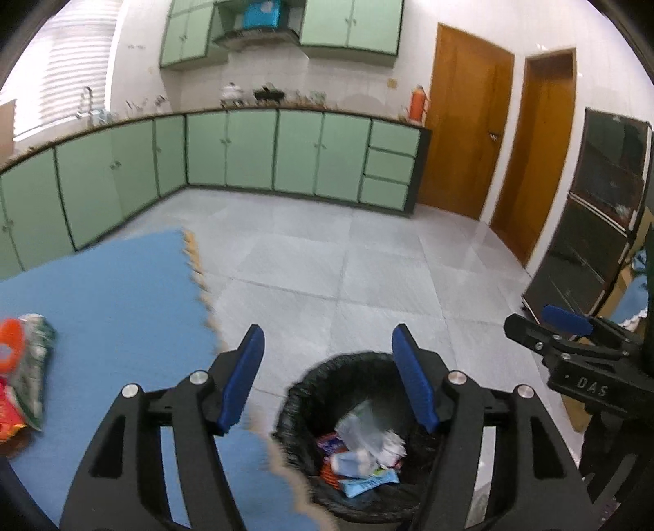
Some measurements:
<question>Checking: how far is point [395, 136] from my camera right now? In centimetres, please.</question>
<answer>165.4 cm, roughly.</answer>
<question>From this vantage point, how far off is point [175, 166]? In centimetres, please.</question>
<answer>About 184.1 cm.</answer>
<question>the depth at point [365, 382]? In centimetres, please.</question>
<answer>Roughly 49.2 cm.</answer>
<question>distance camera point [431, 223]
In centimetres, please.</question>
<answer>Roughly 202.1 cm.</answer>
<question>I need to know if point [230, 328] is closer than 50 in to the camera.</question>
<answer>yes</answer>
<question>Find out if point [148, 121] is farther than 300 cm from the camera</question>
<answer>no</answer>
